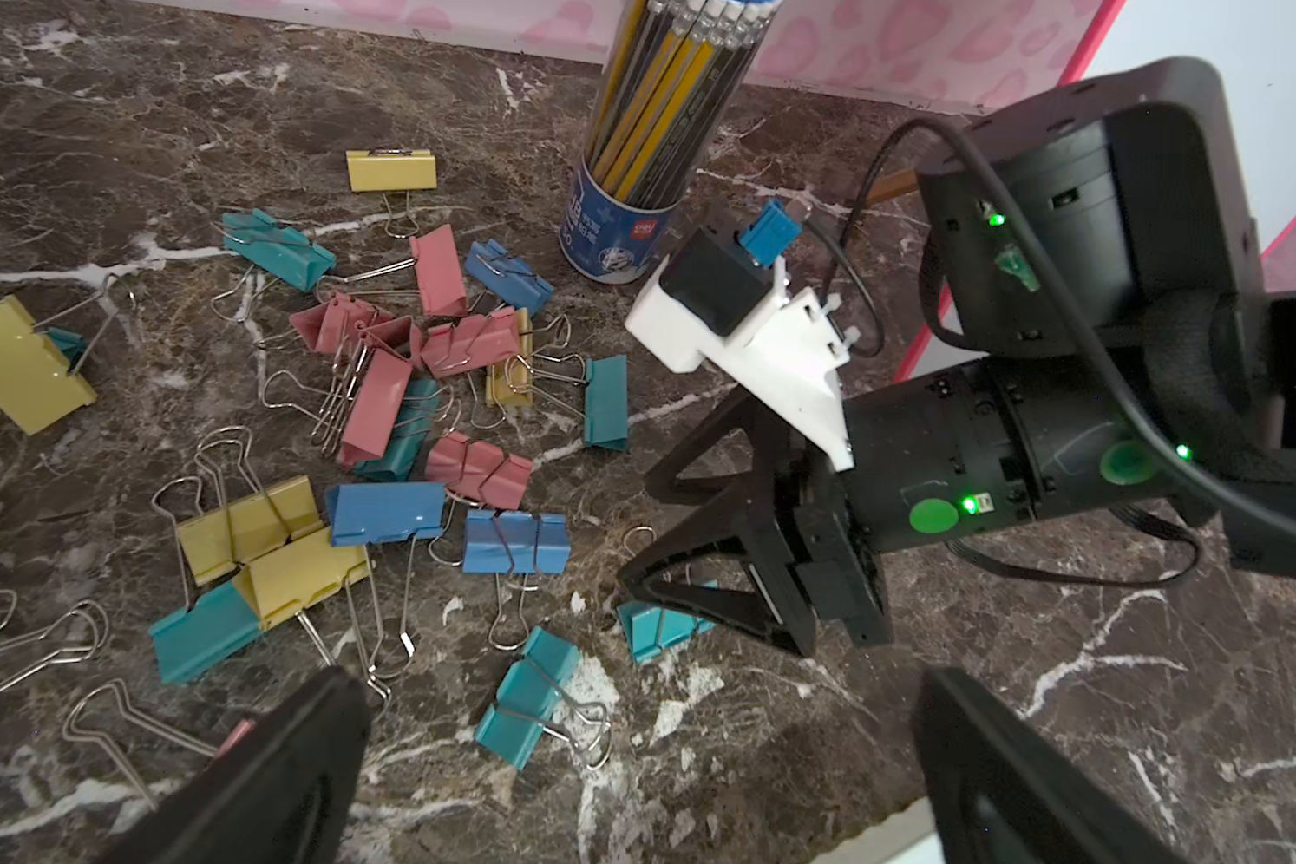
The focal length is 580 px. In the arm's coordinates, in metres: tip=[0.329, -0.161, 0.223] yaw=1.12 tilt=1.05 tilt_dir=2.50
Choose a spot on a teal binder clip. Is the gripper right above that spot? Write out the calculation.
Teal binder clip: at (517, 720)
Where the gripper would land: (504, 729)
Error right in the image ≈ 0.005 m
Error up in the image ≈ 0.003 m
Image right, in the arm's axes = (cos(yaw), sin(yaw)) = (cos(1.12), sin(1.12)) = (0.436, 0.900)
Image up, in the arm's axes = (-sin(yaw), cos(yaw)) = (-0.900, 0.436)
Move = error right * image right + error up * image up = 0.005 * (0.436, 0.900) + 0.003 * (-0.900, 0.436) = (-0.001, 0.006) m
New position = tip + move = (0.329, -0.161) + (-0.001, 0.006) = (0.328, -0.155) m
Distance to move = sqrt((-0.001)^2 + 0.006^2) = 0.006 m
Lined up (within 0.02 m)? 0.006 < 0.02, so yes
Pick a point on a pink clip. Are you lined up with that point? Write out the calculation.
Pink clip: at (442, 290)
Where the gripper would land: (504, 729)
Error right in the image ≈ -0.060 m
Error up in the image ≈ 0.204 m
Image right, in the arm's axes = (cos(yaw), sin(yaw)) = (cos(1.12), sin(1.12)) = (0.436, 0.900)
Image up, in the arm's axes = (-sin(yaw), cos(yaw)) = (-0.900, 0.436)
Move = error right * image right + error up * image up = -0.060 * (0.436, 0.900) + 0.204 * (-0.900, 0.436) = (-0.210, 0.035) m
New position = tip + move = (0.329, -0.161) + (-0.210, 0.035) = (0.119, -0.126) m
Distance to move = sqrt((-0.210)^2 + 0.035^2) = 0.213 m
Lined up (within 0.02 m)? 0.213 >= 0.02, so no
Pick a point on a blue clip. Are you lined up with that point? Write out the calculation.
Blue clip: at (494, 268)
Where the gripper would land: (504, 729)
Error right in the image ≈ -0.033 m
Error up in the image ≈ 0.225 m
Image right, in the arm's axes = (cos(yaw), sin(yaw)) = (cos(1.12), sin(1.12)) = (0.436, 0.900)
Image up, in the arm's axes = (-sin(yaw), cos(yaw)) = (-0.900, 0.436)
Move = error right * image right + error up * image up = -0.033 * (0.436, 0.900) + 0.225 * (-0.900, 0.436) = (-0.217, 0.068) m
New position = tip + move = (0.329, -0.161) + (-0.217, 0.068) = (0.112, -0.093) m
Distance to move = sqrt((-0.217)^2 + 0.068^2) = 0.227 m
Lined up (within 0.02 m)? 0.227 >= 0.02, so no
